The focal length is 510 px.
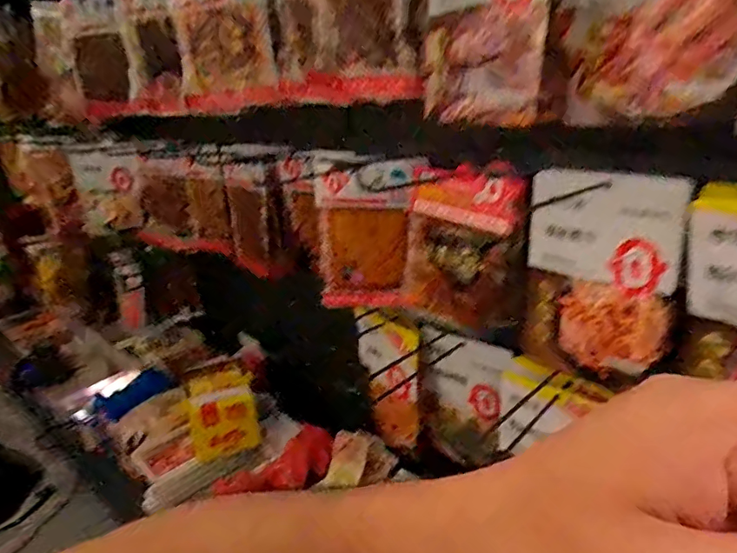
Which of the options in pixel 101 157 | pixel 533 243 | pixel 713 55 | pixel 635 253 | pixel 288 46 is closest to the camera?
pixel 713 55

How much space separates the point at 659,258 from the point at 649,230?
0.106 feet

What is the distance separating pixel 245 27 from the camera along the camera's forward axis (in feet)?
2.77

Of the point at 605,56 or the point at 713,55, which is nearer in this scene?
the point at 713,55

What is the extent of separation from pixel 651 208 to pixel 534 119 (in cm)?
15.8

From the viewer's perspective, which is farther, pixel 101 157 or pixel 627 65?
pixel 101 157

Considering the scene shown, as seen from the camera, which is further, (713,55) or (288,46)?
(288,46)

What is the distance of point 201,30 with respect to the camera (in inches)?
34.84

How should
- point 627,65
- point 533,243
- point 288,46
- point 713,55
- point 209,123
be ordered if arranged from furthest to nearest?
point 209,123 → point 288,46 → point 533,243 → point 627,65 → point 713,55

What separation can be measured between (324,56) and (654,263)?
0.50m

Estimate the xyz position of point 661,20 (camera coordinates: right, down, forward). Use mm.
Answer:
(272, -237, 450)

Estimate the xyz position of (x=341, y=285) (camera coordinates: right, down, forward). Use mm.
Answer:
(-43, 16, 868)

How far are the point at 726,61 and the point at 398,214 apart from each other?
46.0cm

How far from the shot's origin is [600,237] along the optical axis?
0.57 meters

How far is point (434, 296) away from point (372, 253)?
144mm

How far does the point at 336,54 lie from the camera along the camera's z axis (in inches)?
27.08

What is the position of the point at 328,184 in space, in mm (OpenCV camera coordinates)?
(-61, -143, 800)

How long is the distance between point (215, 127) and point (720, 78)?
770 millimetres

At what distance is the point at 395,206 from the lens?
0.78 metres

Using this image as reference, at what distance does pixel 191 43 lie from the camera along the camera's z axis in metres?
0.90

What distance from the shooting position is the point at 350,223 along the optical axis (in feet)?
2.71

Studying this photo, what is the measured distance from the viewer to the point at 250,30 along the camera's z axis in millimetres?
861

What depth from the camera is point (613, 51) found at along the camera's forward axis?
48.9cm
